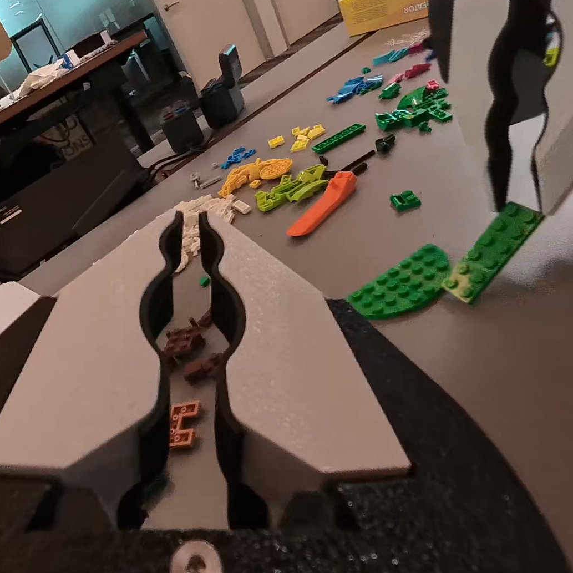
the spot at [569, 324] depth value (inches) = 8
depth at the spot at [475, 120] (inches) = 9
the spot at [206, 130] depth (inches) = 26
the spot at [110, 69] depth from viewpoint (inches) = 63
